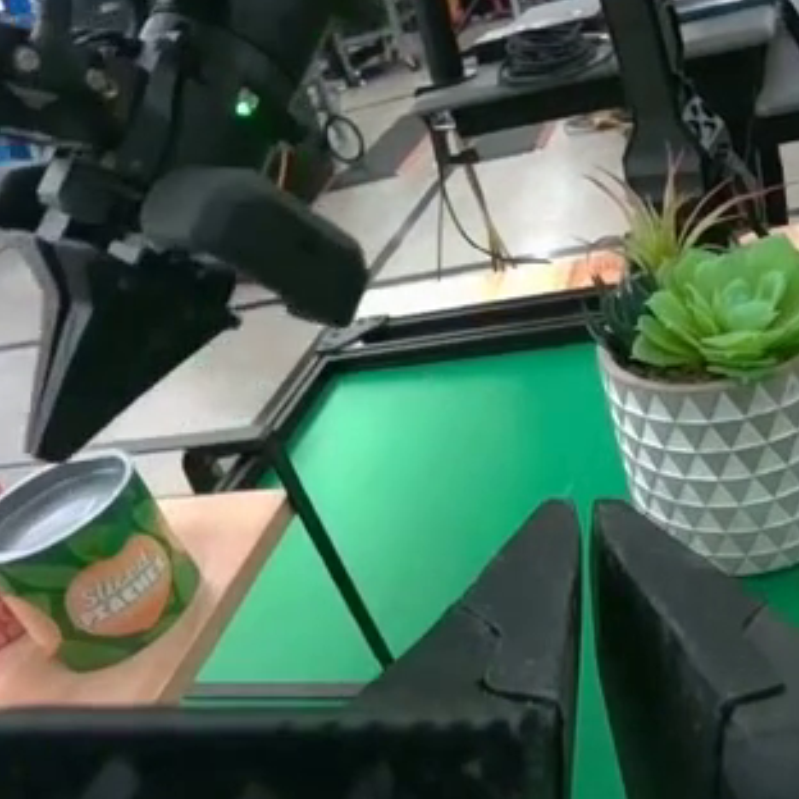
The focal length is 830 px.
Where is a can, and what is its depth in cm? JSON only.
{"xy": [72, 544], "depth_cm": 28.1}
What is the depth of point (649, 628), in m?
0.075
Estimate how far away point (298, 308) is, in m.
0.242
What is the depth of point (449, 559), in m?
0.538
